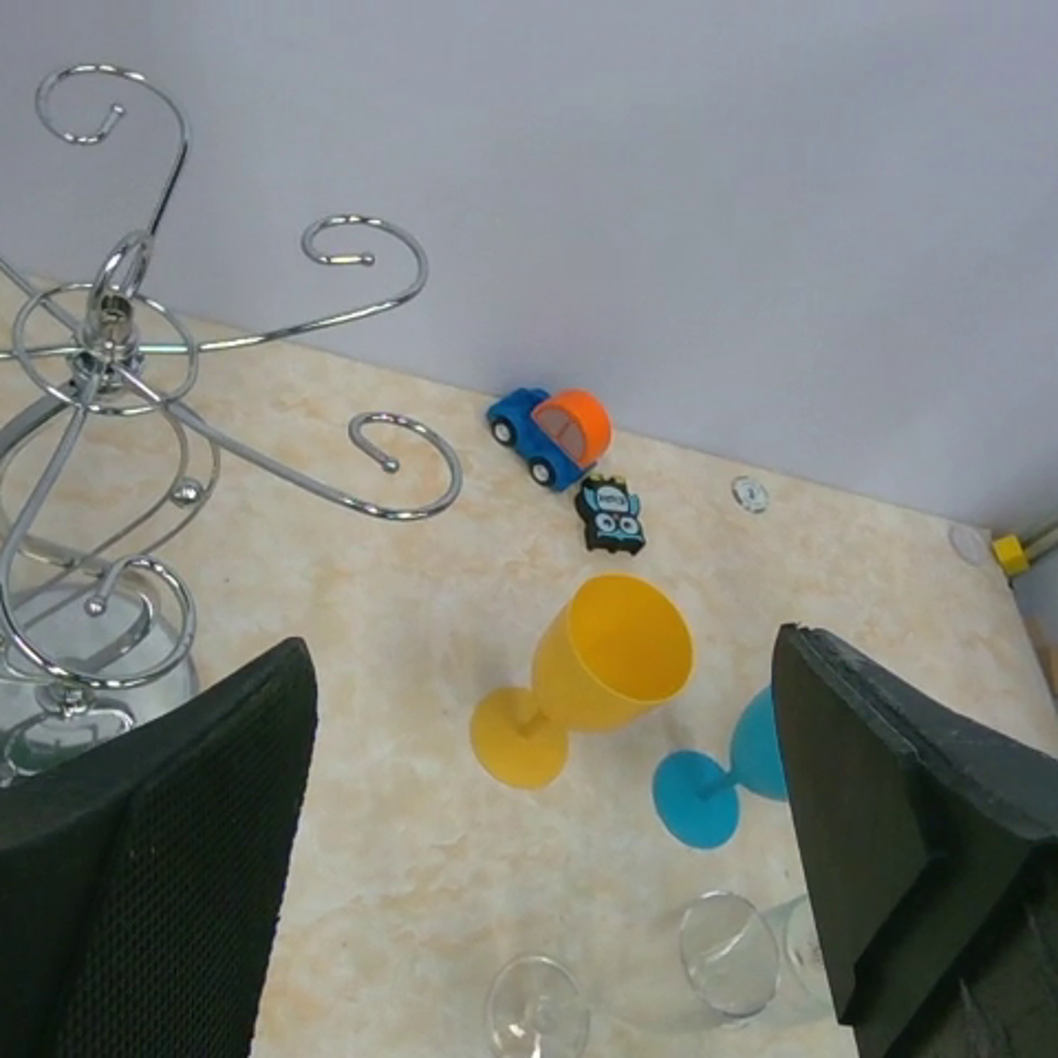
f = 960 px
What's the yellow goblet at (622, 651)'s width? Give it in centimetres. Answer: 6.6 cm
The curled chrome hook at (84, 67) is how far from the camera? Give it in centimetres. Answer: 54.8 cm
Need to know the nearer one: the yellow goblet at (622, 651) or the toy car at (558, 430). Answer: The yellow goblet
